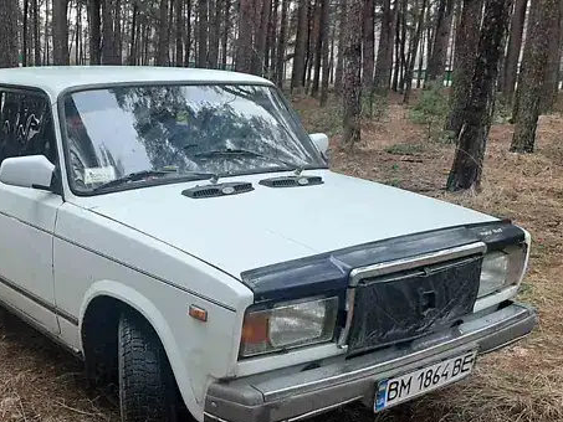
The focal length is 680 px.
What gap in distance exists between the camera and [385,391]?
2735 mm

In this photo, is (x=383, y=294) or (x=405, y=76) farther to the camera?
(x=405, y=76)

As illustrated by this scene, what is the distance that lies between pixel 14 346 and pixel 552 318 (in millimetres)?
3779

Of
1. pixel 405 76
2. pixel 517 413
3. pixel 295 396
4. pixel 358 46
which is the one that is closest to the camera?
pixel 295 396

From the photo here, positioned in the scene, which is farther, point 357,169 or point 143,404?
point 357,169

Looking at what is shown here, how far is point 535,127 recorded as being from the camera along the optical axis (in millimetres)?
13090

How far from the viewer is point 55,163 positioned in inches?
135

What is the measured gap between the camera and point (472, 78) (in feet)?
29.2

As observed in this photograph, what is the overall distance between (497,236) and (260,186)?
3.84 feet

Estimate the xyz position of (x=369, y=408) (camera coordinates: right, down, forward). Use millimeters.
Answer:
(344, 786, 2741)

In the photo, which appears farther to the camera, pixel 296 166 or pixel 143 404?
pixel 296 166

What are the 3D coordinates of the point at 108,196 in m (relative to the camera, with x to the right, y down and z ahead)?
(-0.85, -0.07, 3.27)

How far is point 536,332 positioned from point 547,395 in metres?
1.03

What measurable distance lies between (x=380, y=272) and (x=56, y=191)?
169cm

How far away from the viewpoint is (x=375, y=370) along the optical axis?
8.87ft

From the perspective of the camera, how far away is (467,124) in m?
9.09

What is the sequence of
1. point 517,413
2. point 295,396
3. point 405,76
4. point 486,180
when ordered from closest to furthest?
point 295,396 < point 517,413 < point 486,180 < point 405,76

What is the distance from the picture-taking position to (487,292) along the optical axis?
3410mm

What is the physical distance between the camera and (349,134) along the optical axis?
13205mm

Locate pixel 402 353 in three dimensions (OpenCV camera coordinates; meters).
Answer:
(0.49, 0.58, 2.85)

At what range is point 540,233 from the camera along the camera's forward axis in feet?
24.6

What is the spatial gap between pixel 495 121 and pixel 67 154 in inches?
689

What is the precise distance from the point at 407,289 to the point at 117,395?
1762 mm
